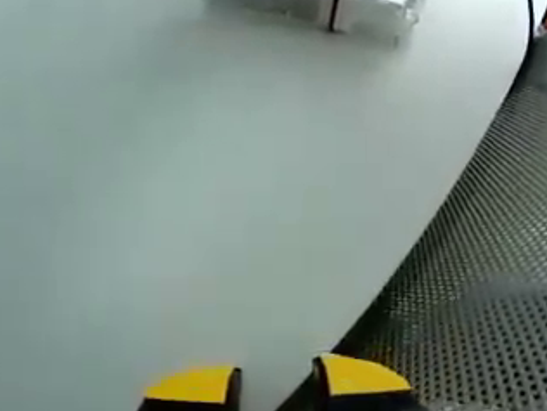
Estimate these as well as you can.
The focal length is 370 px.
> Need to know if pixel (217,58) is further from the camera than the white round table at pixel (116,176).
yes
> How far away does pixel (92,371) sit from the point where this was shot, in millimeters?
122 mm.
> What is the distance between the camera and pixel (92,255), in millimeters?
142 mm from the camera.
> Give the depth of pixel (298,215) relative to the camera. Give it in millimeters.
Approximately 154 mm.
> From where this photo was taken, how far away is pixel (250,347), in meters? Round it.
The depth is 0.13 m.
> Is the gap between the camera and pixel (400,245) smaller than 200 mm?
yes
